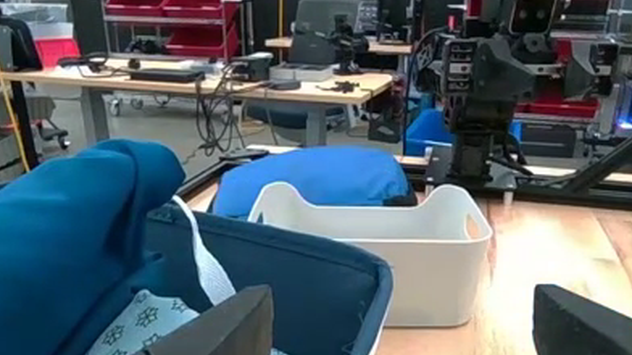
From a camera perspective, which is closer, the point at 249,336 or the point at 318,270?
the point at 249,336

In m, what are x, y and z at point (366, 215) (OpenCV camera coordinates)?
(0.053, 0.039, 0.533)

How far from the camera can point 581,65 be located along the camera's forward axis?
0.507 m

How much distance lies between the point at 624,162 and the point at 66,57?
274.8 centimetres

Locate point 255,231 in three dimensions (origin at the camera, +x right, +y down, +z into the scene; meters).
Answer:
(-0.034, 0.031, 0.300)

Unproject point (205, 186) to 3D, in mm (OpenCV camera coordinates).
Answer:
(-157, 14, 769)

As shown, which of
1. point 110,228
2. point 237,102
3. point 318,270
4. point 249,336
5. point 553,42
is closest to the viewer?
point 249,336

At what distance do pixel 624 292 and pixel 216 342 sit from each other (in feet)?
1.698

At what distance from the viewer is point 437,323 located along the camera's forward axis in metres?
0.429

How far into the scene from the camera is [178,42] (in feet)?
15.200

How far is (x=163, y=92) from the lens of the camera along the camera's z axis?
2253 millimetres

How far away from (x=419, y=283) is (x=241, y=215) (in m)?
0.220

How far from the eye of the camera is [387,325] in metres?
0.432

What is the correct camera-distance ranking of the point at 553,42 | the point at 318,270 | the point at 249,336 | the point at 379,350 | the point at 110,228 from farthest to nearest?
the point at 553,42 → the point at 379,350 → the point at 318,270 → the point at 110,228 → the point at 249,336

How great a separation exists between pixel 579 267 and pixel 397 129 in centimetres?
174.5

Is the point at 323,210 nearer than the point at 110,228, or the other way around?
the point at 110,228

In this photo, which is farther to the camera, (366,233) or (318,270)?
(366,233)

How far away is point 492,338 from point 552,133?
3.468 m

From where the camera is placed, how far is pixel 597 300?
1.529ft

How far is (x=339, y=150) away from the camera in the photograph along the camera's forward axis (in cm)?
68.9

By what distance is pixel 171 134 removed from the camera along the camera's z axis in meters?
3.850

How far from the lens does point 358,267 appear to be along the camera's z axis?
10.64 inches

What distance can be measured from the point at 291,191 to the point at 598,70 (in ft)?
1.135
